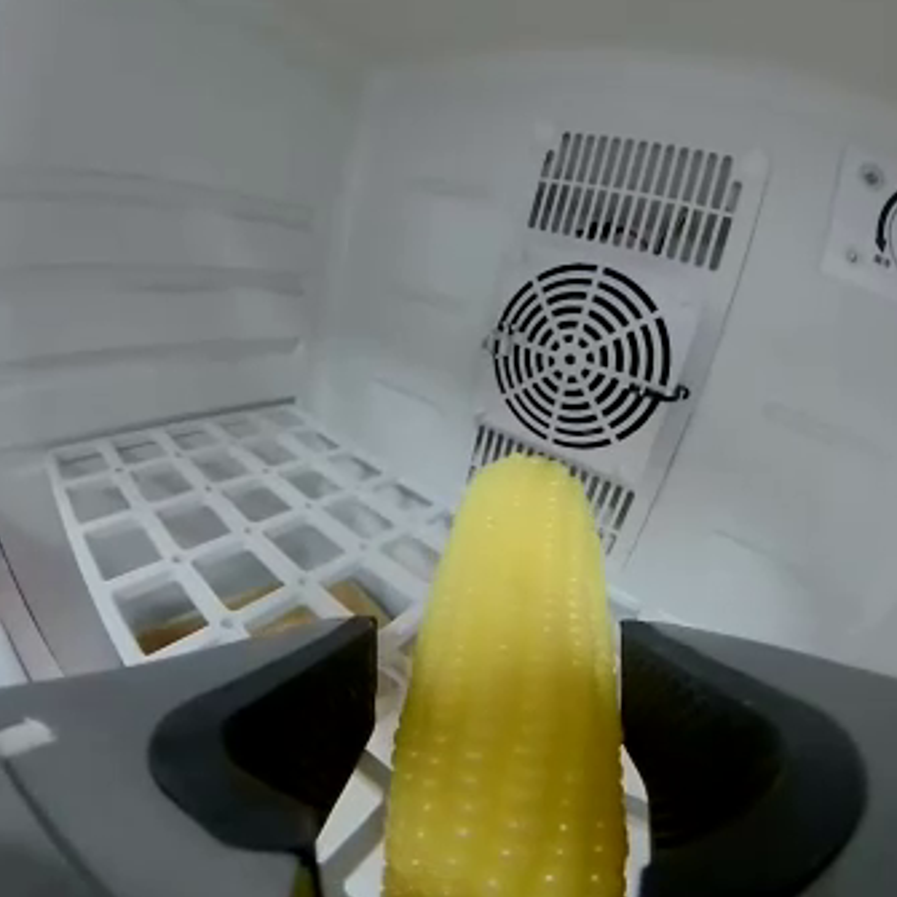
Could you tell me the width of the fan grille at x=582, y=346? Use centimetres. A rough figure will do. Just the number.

8

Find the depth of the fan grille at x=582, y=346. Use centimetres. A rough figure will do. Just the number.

17

